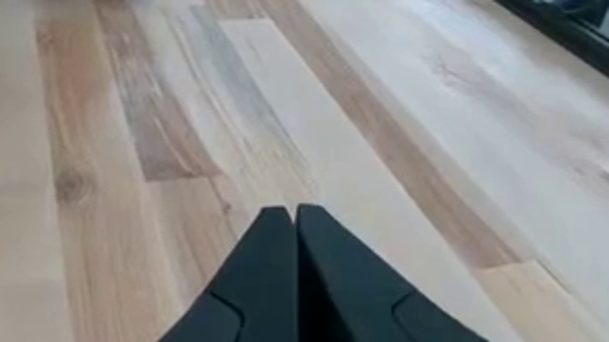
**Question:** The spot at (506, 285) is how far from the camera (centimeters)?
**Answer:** Looks like 31.7 cm.

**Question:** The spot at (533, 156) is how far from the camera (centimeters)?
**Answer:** Looks like 41.3 cm.

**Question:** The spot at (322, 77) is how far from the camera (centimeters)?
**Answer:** Looks like 44.8 cm.

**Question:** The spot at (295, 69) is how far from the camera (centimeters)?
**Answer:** Looks like 45.3 cm.

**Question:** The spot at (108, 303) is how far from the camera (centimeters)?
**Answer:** Looks like 26.3 cm.

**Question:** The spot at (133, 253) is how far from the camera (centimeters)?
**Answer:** Looks like 28.8 cm.

